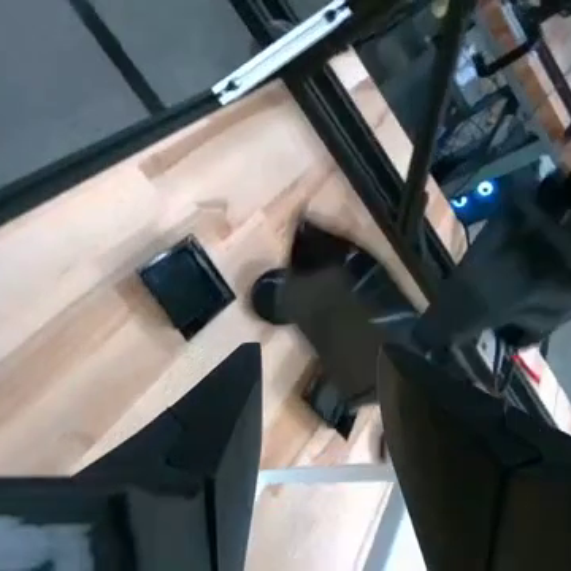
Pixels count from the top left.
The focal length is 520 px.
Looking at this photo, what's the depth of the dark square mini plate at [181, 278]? about 384mm
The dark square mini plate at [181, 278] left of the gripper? yes
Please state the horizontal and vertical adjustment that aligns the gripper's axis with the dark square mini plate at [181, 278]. 86mm left, 77mm down
